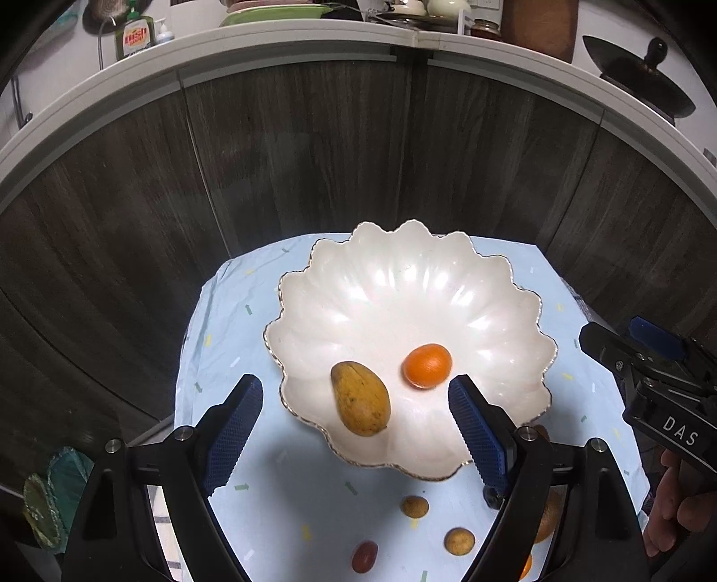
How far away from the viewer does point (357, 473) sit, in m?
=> 0.215
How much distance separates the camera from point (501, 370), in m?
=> 0.263
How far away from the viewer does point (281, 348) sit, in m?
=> 0.235
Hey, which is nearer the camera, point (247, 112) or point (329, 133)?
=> point (247, 112)
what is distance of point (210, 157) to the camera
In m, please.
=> 0.316
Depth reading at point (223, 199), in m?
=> 0.376
